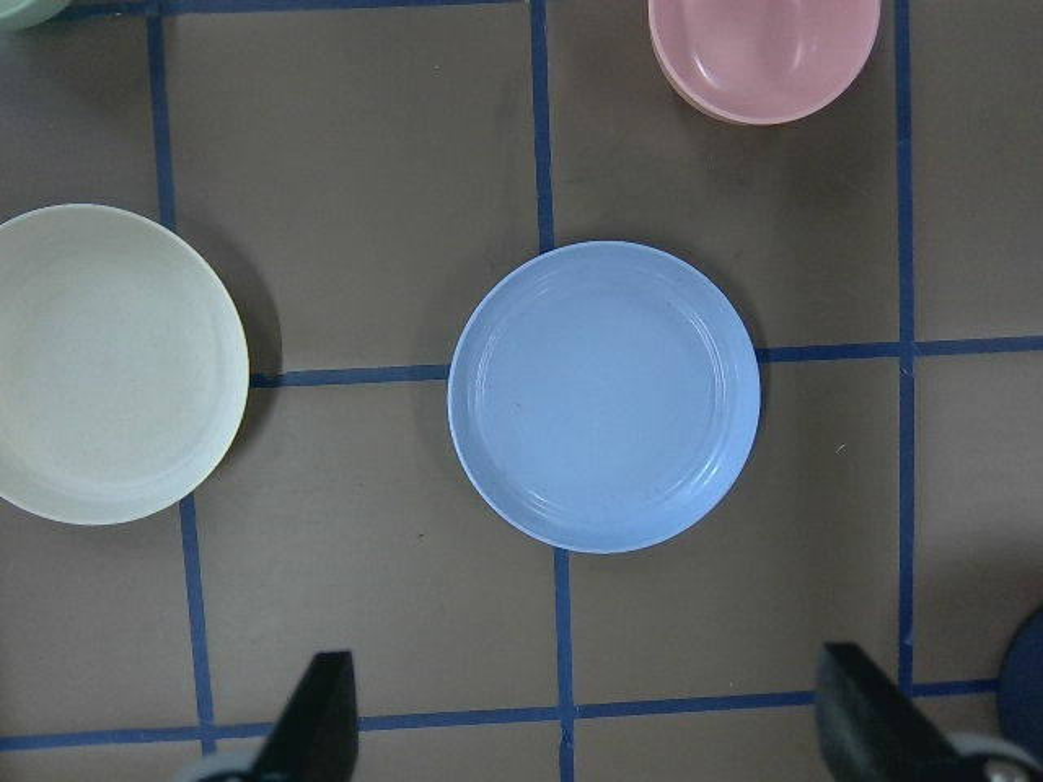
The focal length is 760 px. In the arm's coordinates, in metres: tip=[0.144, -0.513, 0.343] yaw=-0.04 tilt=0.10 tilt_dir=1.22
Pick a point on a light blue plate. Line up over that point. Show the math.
Light blue plate: pixel (603, 398)
Going straight down, the gripper lands at: (530, 469)
Offset right in the picture ≈ 0.050 m
Offset up in the picture ≈ 0.046 m
Picture right, in the arm's axes = (cos(yaw), sin(yaw)) = (cos(-0.04), sin(-0.04)) = (0.999, -0.040)
Picture up, in the arm's axes = (-sin(yaw), cos(yaw)) = (0.040, 0.999)
Move = offset right × picture right + offset up × picture up = 0.050 × (0.999, -0.040) + 0.046 × (0.040, 0.999) = (0.052, 0.044) m
New position = tip + move = (0.144, -0.513) + (0.052, 0.044) = (0.196, -0.469) m
Length of the move = √(0.052² + 0.044²) = 0.068 m
Lined up before moving (within 0.02 m)? 0.068 ≥ 0.02, so no
